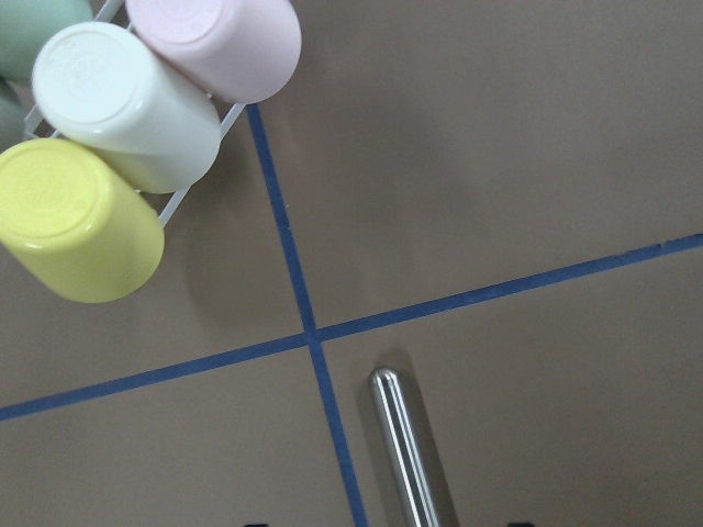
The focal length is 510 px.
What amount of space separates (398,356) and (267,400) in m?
0.101

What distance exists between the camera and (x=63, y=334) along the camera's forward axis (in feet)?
1.257

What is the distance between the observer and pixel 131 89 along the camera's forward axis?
0.222 meters

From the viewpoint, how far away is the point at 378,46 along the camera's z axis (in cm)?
39.2

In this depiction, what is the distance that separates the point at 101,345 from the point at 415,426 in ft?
0.789

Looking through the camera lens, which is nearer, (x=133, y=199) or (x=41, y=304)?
(x=133, y=199)

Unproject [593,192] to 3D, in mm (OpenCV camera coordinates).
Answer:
(179, -55, 380)

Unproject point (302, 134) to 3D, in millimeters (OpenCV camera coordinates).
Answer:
(-38, -100, 389)

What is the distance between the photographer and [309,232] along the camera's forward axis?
0.384 m

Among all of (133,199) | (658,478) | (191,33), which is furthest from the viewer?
(658,478)

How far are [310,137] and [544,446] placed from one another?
28.5 cm

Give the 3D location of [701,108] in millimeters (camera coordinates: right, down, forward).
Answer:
(262, -119, 381)

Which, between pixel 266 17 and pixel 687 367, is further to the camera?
pixel 687 367

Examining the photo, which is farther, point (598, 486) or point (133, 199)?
point (598, 486)

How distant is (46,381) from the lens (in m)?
0.381

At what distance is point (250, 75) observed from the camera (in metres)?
0.255

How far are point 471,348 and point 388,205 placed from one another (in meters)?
0.122

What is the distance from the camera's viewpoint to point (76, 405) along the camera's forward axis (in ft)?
1.245

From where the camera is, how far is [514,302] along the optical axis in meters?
0.376

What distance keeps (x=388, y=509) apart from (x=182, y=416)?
0.165 metres

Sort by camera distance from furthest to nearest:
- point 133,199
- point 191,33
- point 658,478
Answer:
point 658,478
point 133,199
point 191,33

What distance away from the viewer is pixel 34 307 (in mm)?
385

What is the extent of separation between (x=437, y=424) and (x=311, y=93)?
0.265 meters
